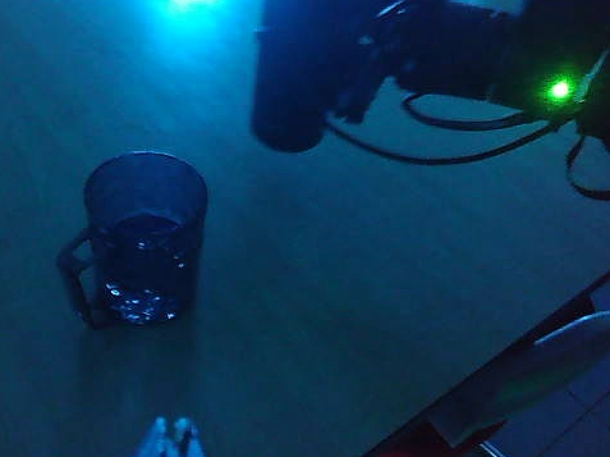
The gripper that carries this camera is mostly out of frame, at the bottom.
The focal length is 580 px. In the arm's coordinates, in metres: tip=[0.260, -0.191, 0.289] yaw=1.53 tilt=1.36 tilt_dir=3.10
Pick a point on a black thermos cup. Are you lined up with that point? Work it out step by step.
Black thermos cup: at (299, 28)
Where the gripper would land if lowered vertically: below the image
Gap right in the image ≈ 0.052 m
Gap up in the image ≈ 0.303 m
Image right, in the arm's axes = (cos(yaw), sin(yaw)) = (cos(1.53), sin(1.53)) = (0.041, 0.999)
Image up, in the arm's axes = (-sin(yaw), cos(yaw)) = (-0.999, 0.041)
Move = gap right × image right + gap up × image up = 0.052 × (0.041, 0.999) + 0.303 × (-0.999, 0.041) = (-0.301, 0.064) m
Target = tip + move = (0.260, -0.191) + (-0.301, 0.064) = (-0.041, -0.127) m
Distance to move = √((-0.301)² + 0.064²) = 0.308 m
Lined up (within 0.02 m)? 0.308 ≥ 0.02, so no
